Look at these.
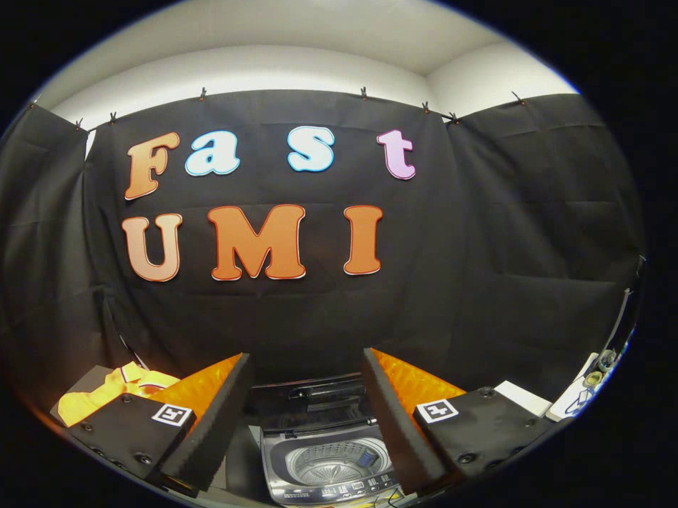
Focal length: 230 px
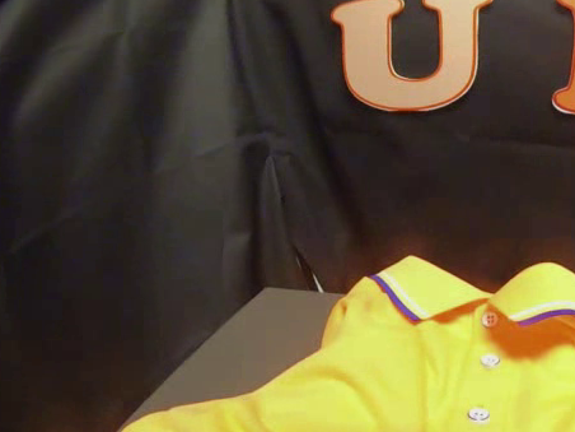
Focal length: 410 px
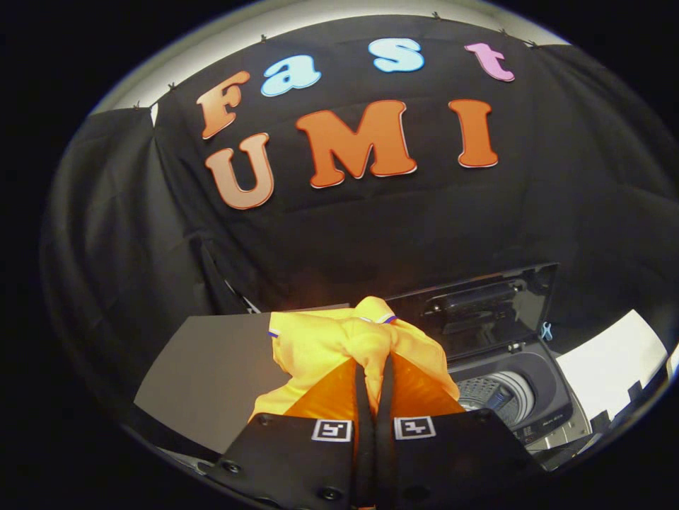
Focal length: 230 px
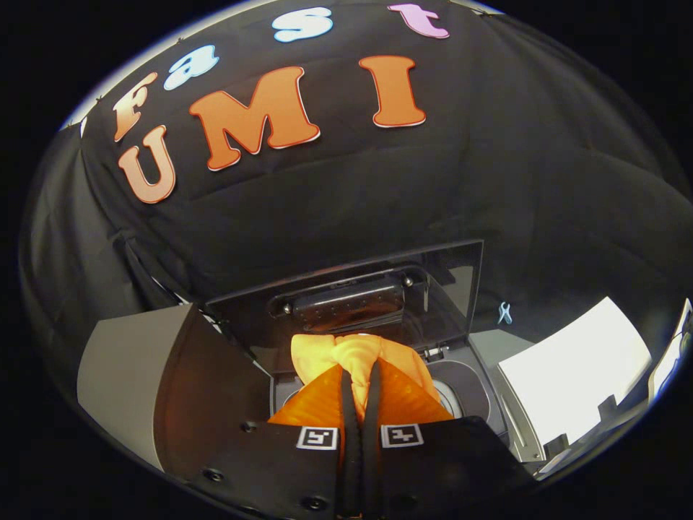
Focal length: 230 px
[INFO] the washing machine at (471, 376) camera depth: 0.32 m
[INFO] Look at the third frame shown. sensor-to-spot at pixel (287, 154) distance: 0.73 m
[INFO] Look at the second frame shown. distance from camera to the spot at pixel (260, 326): 0.34 m
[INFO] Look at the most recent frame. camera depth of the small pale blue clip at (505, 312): 1.01 m
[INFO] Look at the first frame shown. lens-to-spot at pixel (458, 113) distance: 1.12 m
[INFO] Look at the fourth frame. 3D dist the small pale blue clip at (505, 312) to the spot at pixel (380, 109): 1.23 m
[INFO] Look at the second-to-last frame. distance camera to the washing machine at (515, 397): 0.34 m
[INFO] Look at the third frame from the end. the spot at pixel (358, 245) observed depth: 0.98 m
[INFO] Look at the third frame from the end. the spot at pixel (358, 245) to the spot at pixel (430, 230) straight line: 0.20 m
